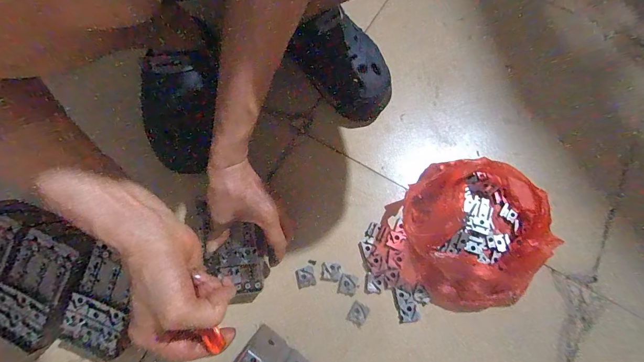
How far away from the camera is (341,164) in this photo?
0.514 meters

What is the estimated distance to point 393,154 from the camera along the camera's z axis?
1.704 feet

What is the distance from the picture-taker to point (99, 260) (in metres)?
0.398

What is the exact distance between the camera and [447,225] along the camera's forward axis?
43.9 cm

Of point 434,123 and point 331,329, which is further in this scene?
point 434,123

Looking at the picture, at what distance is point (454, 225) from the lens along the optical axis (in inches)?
17.03

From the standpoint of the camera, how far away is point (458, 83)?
57.3 cm

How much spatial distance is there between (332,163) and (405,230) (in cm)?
15.4

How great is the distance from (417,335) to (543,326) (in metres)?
0.184

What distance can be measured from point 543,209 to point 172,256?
48.4cm

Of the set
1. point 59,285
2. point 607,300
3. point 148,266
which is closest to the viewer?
point 148,266

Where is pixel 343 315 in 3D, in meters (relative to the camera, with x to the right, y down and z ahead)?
(0.030, 0.185, 0.437)

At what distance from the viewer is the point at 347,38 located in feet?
1.599

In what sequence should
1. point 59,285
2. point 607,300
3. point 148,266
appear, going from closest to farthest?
point 148,266, point 59,285, point 607,300

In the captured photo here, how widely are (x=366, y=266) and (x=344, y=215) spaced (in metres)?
0.082

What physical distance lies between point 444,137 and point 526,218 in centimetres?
17.3

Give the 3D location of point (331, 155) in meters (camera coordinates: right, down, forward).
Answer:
(0.016, -0.042, 0.517)

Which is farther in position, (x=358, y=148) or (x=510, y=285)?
(x=358, y=148)

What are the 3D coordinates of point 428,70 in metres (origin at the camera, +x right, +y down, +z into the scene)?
(0.190, -0.198, 0.566)

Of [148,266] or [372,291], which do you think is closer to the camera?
[148,266]

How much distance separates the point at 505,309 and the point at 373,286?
190 mm

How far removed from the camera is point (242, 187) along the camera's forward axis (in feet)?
1.221

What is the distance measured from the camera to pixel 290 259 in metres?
0.456
